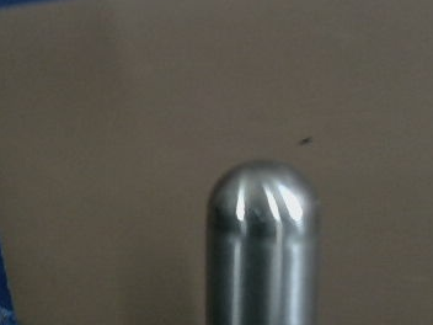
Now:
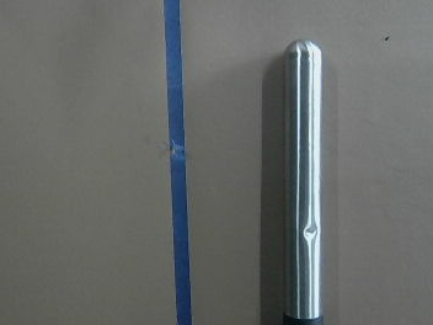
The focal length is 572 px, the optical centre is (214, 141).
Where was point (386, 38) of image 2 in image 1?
[306, 141]
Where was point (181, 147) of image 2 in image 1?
[9, 312]
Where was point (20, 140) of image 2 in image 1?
out of view
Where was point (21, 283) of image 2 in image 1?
out of view
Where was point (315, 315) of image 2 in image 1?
out of view
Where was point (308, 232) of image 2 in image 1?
out of view
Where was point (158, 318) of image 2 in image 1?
out of view
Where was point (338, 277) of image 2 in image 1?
out of view
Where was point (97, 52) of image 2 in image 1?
out of view
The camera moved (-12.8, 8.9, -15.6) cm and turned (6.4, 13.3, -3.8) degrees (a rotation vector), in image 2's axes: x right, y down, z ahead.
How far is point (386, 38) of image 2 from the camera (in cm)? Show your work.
In image 1: (306, 141)
Lens distortion: small
Corrected for the turn = (306, 141) rotated by (-6.4, -13.3, 3.8) degrees = (170, 207)
Shift in x = 170 − 386 = -216 px
Pixels from centre = 170 − 214 = -44 px
Depth = (focal length × move right − pixels from centre × move ahead) / shift = (572 × (-12.8) − (-44) × (-15.6)) / (-216) = (-7321.6 − 686.4) / (-216) = -8008 / (-216) = 37.1 cm
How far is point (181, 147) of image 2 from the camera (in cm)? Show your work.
In image 1: (9, 312)
Lens distortion: small
Corrected for the turn = (9, 312) rotated by (-6.4, -13.3, 3.8) degrees = (-187, 390)
Shift in x = -187 − 181 = -368 px
Pixels from centre = -187 − 214 = -401 px
Depth = (focal length × move right − pixels from centre × move ahead) / shift = (572 × (-12.8) − (-401) × (-15.6)) / (-368) = (-7321.6 − 6255.6) / (-368) = -13577.2 / (-368) = 36.9 cm
